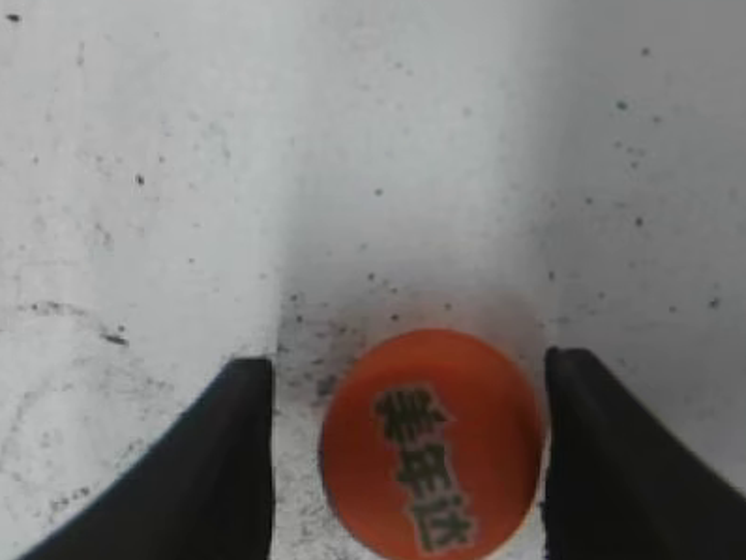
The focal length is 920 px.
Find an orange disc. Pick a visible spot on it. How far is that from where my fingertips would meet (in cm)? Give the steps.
Where the fingertips would meet: pixel (409, 430), depth ≈ 12.1 cm
Orange disc: pixel (433, 429), depth ≈ 11.6 cm
Forward = object depth - fingertip depth = 11.6 - 12.1 = -0.5 cm
Right of the fingertips ≈ 0.3 cm
Down from the fingertips ≈ -0.1 cm
Distance = sqrt(forward^2 + right^2 + down^2) = sqrt((-0.5)^2 + 0.3^2 + (-0.1)^2) = 0.6 cm
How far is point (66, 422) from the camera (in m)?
0.139
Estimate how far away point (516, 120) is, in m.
0.120
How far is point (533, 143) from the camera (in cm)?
12.1
